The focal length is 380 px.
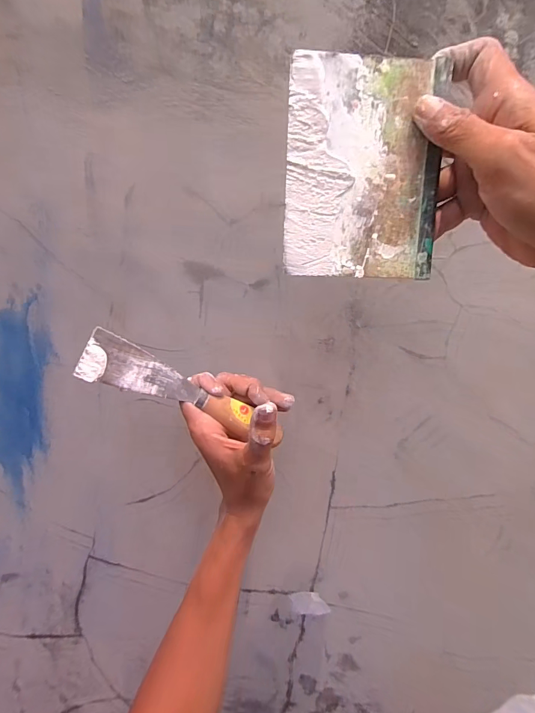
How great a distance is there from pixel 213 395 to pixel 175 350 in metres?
0.084

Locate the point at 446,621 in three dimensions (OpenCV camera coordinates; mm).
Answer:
(219, 324, 468)

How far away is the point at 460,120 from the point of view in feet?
0.636

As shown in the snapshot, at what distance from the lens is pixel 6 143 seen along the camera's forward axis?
0.314m

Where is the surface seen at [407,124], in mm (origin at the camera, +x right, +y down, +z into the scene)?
(79, -131, 216)

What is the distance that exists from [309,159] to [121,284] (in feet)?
0.713

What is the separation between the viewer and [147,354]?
29.3cm

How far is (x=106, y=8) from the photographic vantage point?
0.282m

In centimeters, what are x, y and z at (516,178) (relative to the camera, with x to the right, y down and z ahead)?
(11.7, -8.3, 17.9)

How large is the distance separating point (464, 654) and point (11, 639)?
60.1cm

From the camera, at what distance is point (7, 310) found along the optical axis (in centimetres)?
36.4

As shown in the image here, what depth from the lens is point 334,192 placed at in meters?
0.219

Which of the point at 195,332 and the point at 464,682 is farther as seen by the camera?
the point at 464,682

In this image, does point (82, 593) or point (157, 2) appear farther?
point (82, 593)

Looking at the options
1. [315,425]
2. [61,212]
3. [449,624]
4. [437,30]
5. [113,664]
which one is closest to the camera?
[437,30]

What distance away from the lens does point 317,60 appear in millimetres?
206

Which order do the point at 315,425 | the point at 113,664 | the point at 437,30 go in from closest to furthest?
the point at 437,30 → the point at 315,425 → the point at 113,664

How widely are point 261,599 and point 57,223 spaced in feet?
1.577

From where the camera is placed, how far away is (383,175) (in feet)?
0.723

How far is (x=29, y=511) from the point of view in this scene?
1.443 feet

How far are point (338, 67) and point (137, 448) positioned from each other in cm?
37.7

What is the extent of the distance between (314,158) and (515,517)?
16.51 inches
